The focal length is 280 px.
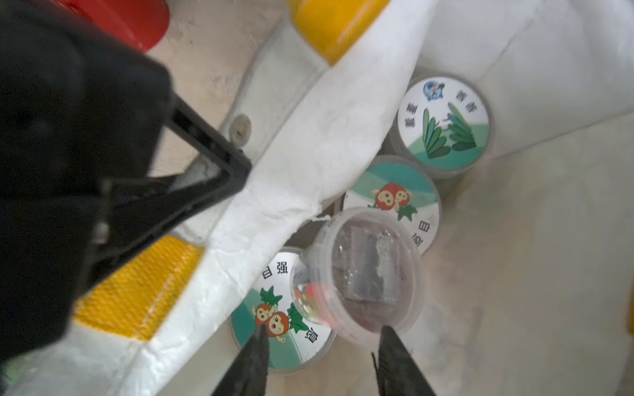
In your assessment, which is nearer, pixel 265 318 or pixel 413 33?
pixel 413 33

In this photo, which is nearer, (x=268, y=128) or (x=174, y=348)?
(x=174, y=348)

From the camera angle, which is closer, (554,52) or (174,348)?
(174,348)

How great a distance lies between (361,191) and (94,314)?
0.173 metres

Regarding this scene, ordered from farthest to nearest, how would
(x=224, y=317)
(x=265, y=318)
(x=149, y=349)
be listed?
(x=265, y=318)
(x=224, y=317)
(x=149, y=349)

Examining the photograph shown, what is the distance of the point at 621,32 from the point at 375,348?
0.175 meters

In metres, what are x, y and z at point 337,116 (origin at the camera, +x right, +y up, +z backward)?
(0.011, 0.041, -0.149)

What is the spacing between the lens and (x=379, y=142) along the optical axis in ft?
0.542

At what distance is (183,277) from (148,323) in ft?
0.062

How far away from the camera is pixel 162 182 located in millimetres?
111

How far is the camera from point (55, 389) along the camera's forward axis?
101mm

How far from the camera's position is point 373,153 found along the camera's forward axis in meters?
0.168

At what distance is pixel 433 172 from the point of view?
23.1 cm

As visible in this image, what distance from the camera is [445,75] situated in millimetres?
227

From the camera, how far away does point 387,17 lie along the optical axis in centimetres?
12.9

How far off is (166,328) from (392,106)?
14.7 cm

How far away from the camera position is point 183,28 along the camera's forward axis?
0.352 m

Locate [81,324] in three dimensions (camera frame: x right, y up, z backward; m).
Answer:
(-0.083, -0.041, -0.104)

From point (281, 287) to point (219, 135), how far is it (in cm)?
13.2

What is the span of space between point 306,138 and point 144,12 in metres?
0.297

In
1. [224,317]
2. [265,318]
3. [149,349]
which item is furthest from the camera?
[265,318]

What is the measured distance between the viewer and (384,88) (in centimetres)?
14.6

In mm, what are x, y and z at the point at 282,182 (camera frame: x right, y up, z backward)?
(-18, 8, -152)
